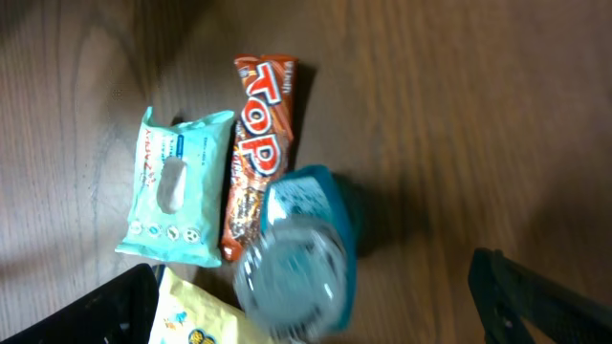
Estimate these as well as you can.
- relative to the yellow snack bag at (196,320), is the green wipes pack at (182,151) down or up in the photo
= up
- Looking at this wrist camera image, in which direction, left or right, would the green wipes pack at (182,151) have to be shifted to sit in line with the gripper?
= right
- Please say which way the yellow snack bag at (196,320) must be moved horizontally for it to be centred in this photo.
= right
- If the gripper moves 60 mm straight forward, do its fingertips overshoot the position level with the green wipes pack at (182,151)? Answer yes or no.
= no
- Picture the gripper moving 100 mm forward the way it points: would its fingertips end up past the yellow snack bag at (196,320)? Answer yes or no.
= yes
